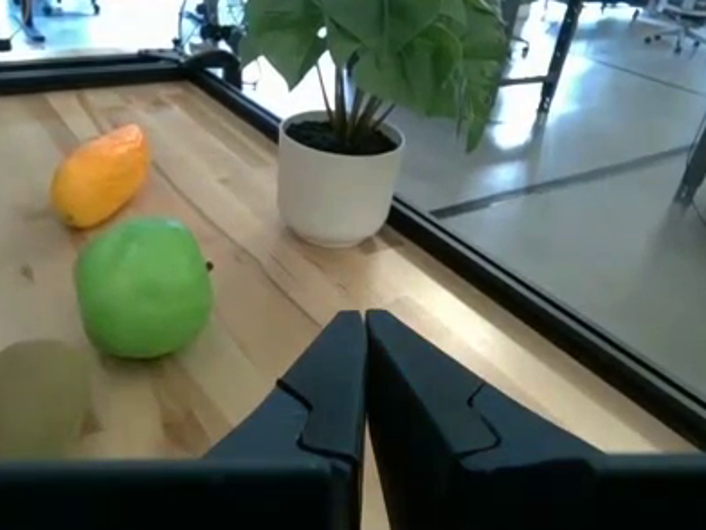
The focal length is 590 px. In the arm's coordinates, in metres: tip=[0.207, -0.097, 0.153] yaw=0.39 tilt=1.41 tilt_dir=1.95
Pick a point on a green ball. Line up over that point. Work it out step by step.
Green ball: pixel (144, 287)
Going straight down, the gripper lands: below the image
Gap right in the image ≈ -0.091 m
Gap up in the image ≈ 0.161 m
Image right, in the arm's axes = (cos(yaw), sin(yaw)) = (cos(0.39), sin(0.39)) = (0.925, 0.380)
Image up, in the arm's axes = (-sin(yaw), cos(yaw)) = (-0.380, 0.925)
Move = gap right × image right + gap up × image up = -0.091 × (0.925, 0.380) + 0.161 × (-0.380, 0.925) = (-0.145, 0.114) m
New position = tip + move = (0.207, -0.097) + (-0.145, 0.114) = (0.062, 0.017) m
Length of the move = √((-0.145)² + 0.114²) = 0.184 m
Lined up already (within 0.02 m)? 0.184 ≥ 0.02, so no
